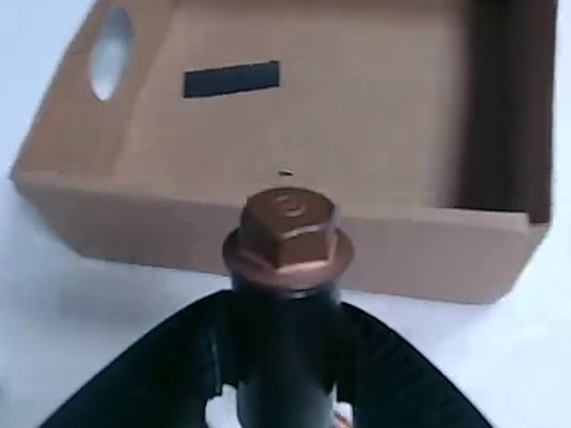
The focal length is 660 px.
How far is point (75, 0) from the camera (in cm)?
39.4
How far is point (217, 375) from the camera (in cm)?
12.4
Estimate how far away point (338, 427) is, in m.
0.247
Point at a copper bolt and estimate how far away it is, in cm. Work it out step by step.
Location: (288, 244)
Endpoints: (287, 188), (287, 288)
Apparent span = 288 - 188 = 100 px
Real span ~ 1.8 cm
Distance = focal length * real span / apparent span = 660 * 1.8 / 100 = 11.9 cm
